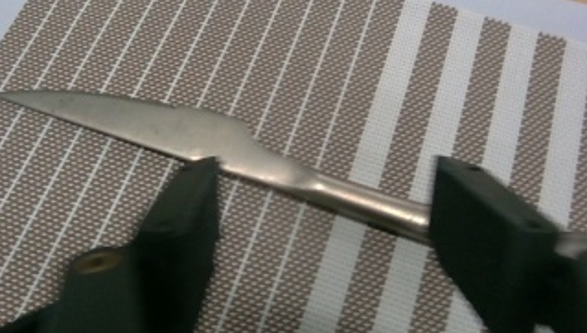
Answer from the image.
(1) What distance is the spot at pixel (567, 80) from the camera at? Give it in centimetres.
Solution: Approx. 16.0 centimetres
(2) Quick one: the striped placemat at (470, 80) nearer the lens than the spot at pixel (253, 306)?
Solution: No
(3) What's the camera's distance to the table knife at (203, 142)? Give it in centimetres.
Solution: Approx. 14.8 centimetres
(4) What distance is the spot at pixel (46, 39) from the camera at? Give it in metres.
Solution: Approx. 0.162 metres
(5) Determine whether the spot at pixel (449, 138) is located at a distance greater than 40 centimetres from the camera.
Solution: No
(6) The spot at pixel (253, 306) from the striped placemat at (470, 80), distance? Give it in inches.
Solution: Approx. 4.7 inches
